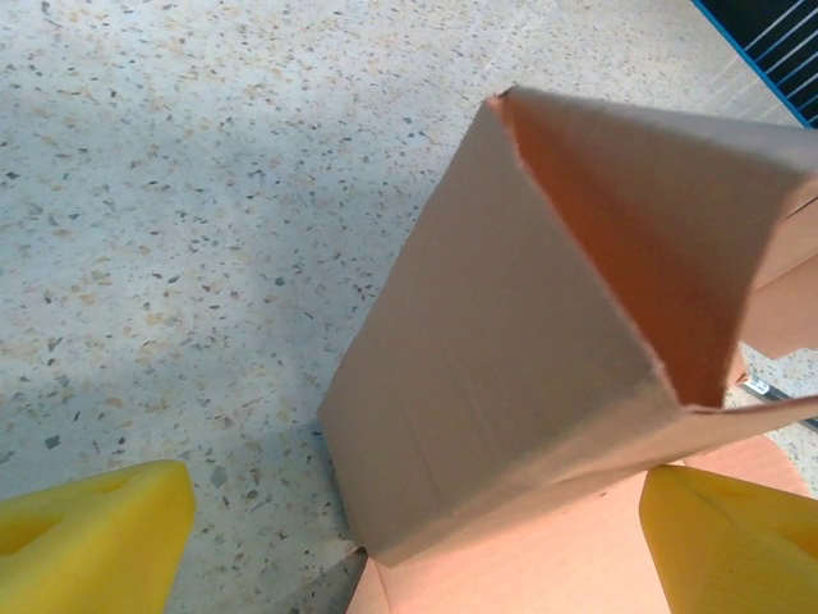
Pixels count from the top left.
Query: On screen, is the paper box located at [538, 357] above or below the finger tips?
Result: above
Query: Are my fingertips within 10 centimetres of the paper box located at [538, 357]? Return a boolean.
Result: true
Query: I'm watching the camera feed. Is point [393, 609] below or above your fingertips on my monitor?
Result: below
